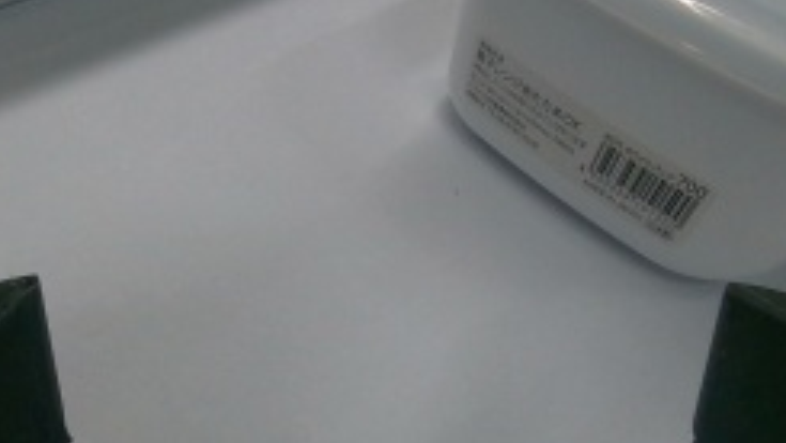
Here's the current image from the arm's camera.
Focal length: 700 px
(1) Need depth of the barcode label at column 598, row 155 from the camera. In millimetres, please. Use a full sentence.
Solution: The barcode label at column 598, row 155 has a depth from the camera of 169 mm.
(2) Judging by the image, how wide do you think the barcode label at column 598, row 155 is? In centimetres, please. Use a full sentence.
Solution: A grasp on the barcode label at column 598, row 155 requires a jaw opening of about 1.7 cm.
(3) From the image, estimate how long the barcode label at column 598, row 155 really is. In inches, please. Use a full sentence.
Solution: Measured end to end, the barcode label at column 598, row 155 is approximately 2.6 in.
